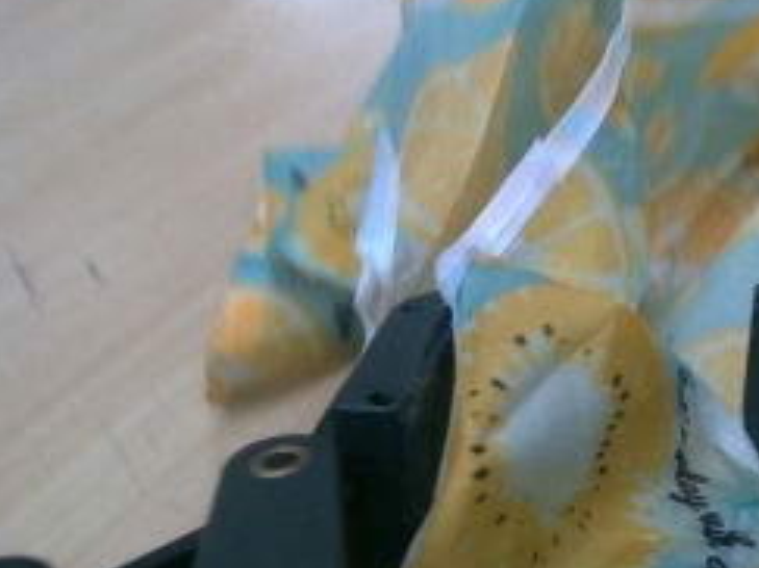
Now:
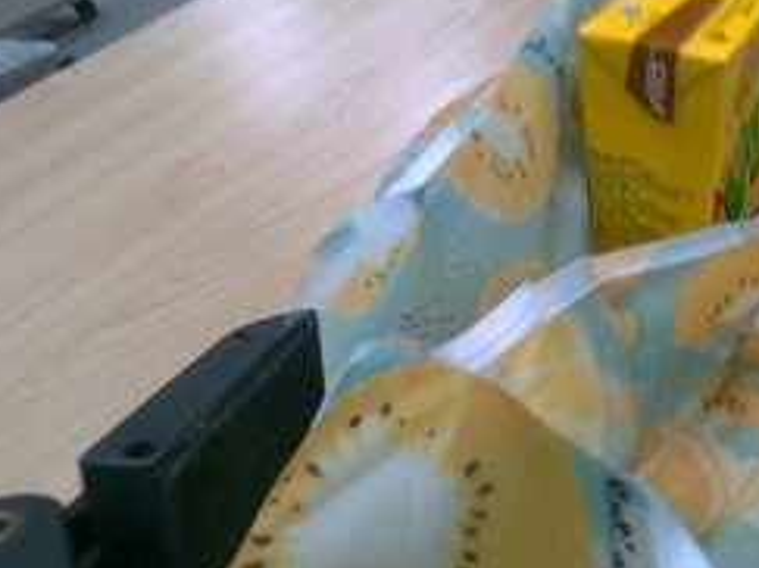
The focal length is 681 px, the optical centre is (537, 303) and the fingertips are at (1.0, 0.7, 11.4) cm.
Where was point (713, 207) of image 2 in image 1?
out of view
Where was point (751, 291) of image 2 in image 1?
out of view
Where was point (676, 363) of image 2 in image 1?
[722, 118]
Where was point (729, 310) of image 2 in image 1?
out of view
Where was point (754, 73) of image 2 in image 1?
out of view
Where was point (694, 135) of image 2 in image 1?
out of view
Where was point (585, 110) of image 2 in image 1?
out of view
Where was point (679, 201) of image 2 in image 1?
out of view
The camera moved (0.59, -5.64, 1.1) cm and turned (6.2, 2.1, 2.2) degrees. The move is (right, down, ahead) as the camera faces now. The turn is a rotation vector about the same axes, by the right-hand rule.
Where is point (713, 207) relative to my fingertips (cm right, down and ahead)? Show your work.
Same point in image 1: out of view, so can't triangulate
Depth ≈ 19.0 cm
Right of the camera = (x - centre x) × depth / focal length = (713 - 537) × 19.0 / 681 = 4.9 cm
Down from the camera = (y - centre y) × depth / focal length = (207 - 303) × 19.0 / 681 = -2.7 cm
Offset = (right, down, depth) - fingertips = (4.9, -2.7, 19.0) - (1.0, 0.7, 11.4) = (3.9, -3.4, 7.6) cm
Between the fingers? no
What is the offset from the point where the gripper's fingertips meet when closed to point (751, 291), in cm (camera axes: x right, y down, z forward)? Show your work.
Same point in image 1: out of view, so can't triangulate
Depth ≈ 20.0 cm
Right of the camera = (x - centre x) × depth / focal length = (751 - 537) × 20.0 / 681 = 6.3 cm
Down from the camera = (y - centre y) × depth / focal length = (291 - 303) × 20.0 / 681 = -0.4 cm
Offset = (right, down, depth) - fingertips = (6.3, -0.4, 20.0) - (1.0, 0.7, 11.4) = (5.3, -1.1, 8.6) cm
Between the fingers? no
